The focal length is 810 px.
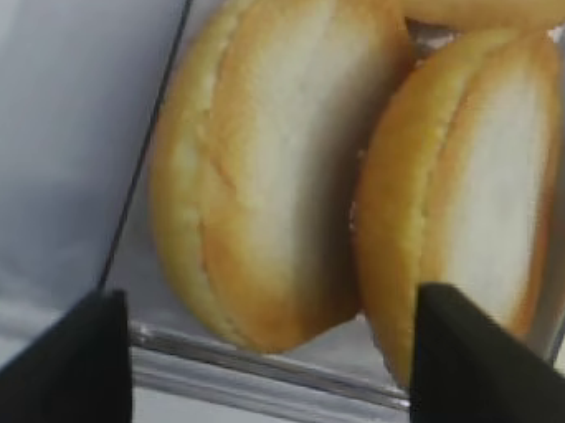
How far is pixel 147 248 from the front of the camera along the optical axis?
0.23 m

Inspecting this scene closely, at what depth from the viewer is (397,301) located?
0.557 feet

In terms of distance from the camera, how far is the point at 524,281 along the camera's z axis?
220 mm

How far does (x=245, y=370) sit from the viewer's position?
0.799ft

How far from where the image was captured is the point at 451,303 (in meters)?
0.11

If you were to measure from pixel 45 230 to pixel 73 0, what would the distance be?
6.3 centimetres

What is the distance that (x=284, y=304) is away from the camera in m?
0.18

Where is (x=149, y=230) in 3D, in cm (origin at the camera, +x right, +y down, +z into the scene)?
(-3.8, 0.5, 22.8)

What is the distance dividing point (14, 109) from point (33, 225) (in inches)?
1.26

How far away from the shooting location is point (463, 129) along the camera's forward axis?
0.543ft

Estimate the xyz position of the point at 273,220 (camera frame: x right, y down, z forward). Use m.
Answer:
(-0.002, 0.002, 0.174)

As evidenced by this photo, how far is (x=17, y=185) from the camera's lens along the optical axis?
0.717 feet

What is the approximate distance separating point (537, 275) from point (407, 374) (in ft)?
0.23

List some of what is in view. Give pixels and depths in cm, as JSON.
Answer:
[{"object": "pale bun halves", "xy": [280, 169], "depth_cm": 17.3}]

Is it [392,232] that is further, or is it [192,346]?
[192,346]

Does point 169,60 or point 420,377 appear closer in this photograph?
point 420,377

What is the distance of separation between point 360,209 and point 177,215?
41 mm

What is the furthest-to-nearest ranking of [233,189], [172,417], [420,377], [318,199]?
[172,417] → [318,199] → [233,189] → [420,377]
